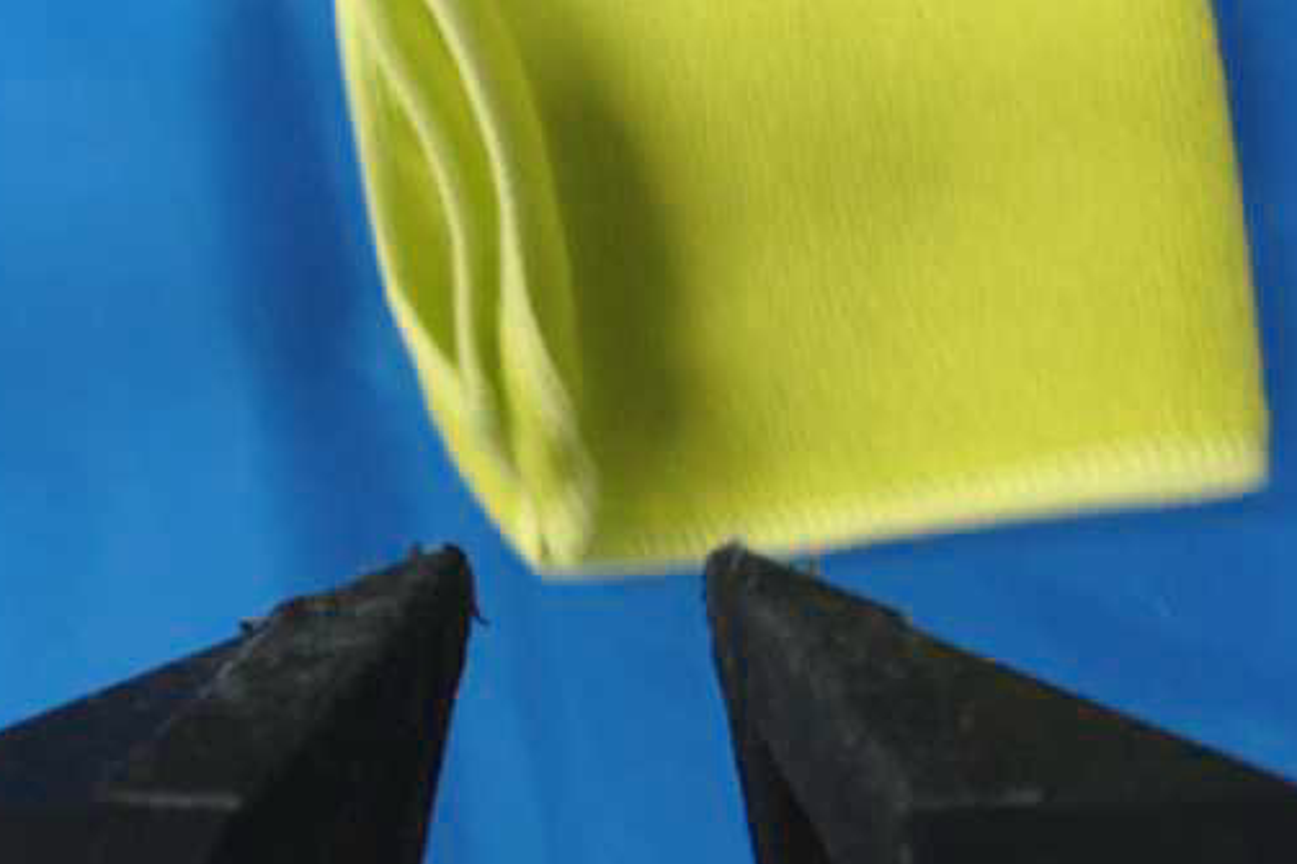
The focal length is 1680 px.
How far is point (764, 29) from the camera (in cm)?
27.9
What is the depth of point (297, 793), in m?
0.092
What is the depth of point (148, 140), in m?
0.303
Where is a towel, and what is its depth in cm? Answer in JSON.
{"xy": [805, 207], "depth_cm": 27.7}
